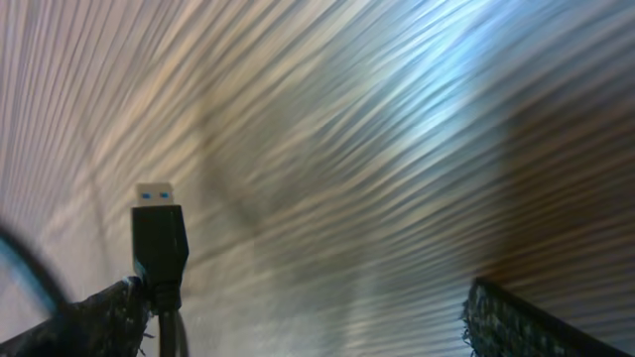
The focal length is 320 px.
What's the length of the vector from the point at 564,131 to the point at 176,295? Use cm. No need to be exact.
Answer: ~11 centimeters
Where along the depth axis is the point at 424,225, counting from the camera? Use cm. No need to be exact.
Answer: ~10 centimeters
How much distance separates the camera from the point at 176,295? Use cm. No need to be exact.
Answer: ~10 centimeters
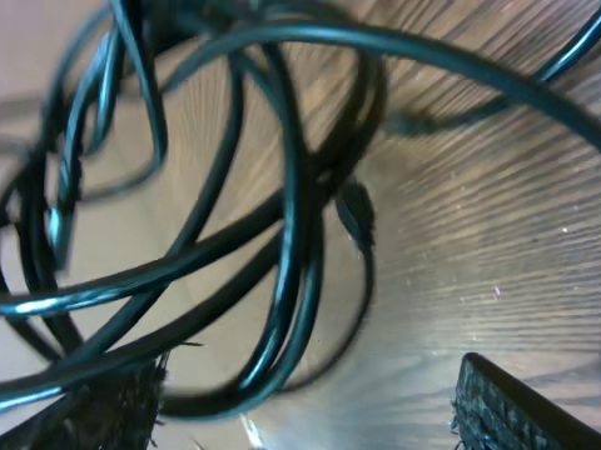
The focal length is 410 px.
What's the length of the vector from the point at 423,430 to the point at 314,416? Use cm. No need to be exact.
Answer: ~22 centimeters
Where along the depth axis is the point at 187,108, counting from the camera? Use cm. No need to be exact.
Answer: ~42 centimeters
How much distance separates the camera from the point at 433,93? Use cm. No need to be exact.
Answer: ~15 centimeters
